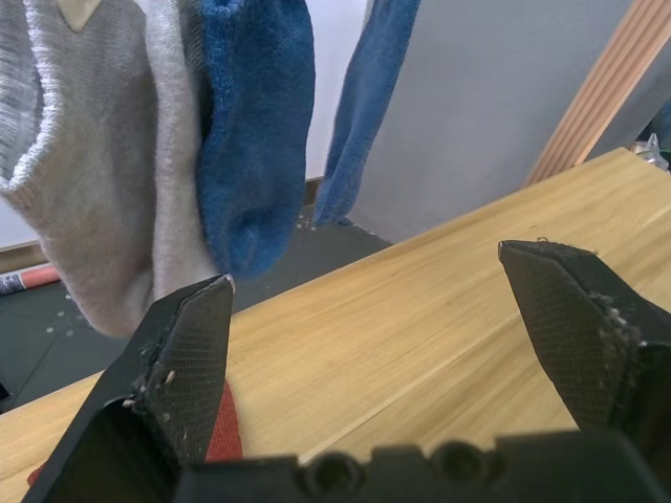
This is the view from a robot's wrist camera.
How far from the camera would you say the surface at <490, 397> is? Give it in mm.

Around 247 mm.

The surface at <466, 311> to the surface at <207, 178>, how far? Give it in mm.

198 mm

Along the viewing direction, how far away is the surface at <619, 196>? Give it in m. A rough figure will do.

Roughly 0.46 m.

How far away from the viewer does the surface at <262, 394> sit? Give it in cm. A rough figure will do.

Roughly 22 cm.

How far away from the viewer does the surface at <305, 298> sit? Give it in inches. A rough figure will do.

Estimated at 11 in.

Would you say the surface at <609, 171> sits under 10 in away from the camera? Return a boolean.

false

